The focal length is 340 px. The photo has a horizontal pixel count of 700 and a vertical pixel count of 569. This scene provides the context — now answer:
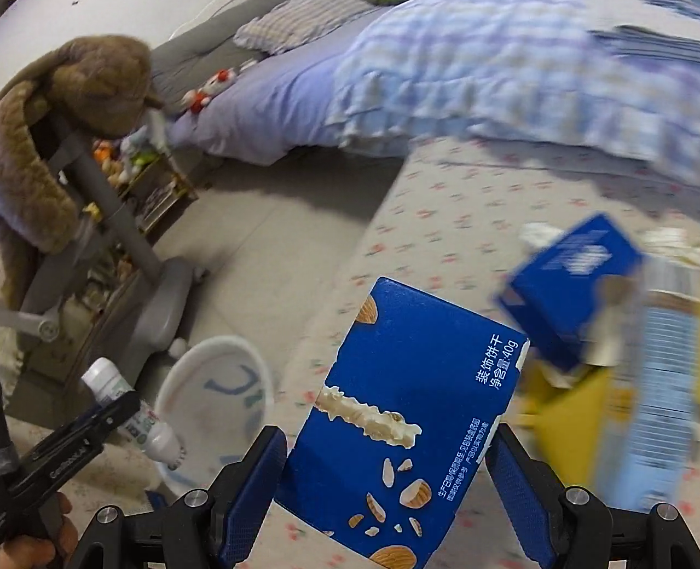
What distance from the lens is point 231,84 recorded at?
1.09 meters

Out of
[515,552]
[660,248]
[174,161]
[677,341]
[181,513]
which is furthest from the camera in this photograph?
[174,161]

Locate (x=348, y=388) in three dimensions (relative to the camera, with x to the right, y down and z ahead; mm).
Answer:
(-1, 33, 104)

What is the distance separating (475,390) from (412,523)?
0.152 feet

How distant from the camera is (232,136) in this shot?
1.05 meters

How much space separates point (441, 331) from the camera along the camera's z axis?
0.10 metres

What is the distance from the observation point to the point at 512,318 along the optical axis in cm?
17.4

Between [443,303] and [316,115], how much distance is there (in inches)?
27.65

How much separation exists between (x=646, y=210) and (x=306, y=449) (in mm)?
357

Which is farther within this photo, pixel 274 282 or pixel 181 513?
pixel 274 282

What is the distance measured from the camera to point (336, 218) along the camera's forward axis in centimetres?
92.6

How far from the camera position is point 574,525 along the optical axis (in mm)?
48

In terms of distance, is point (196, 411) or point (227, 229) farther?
point (227, 229)

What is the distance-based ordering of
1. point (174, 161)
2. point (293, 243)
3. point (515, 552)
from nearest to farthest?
point (515, 552), point (293, 243), point (174, 161)

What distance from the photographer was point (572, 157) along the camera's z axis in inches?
11.58

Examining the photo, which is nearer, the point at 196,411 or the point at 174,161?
the point at 196,411

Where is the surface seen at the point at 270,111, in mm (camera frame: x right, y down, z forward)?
(-220, -468, 805)

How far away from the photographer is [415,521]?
8.2cm

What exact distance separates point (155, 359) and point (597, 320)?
111.2cm

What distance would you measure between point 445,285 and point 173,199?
161.0 centimetres

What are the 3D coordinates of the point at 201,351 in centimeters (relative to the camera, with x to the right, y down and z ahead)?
(-17.9, 7.3, 37.1)

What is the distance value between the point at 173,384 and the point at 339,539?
35.3 centimetres

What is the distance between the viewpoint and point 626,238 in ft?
0.53
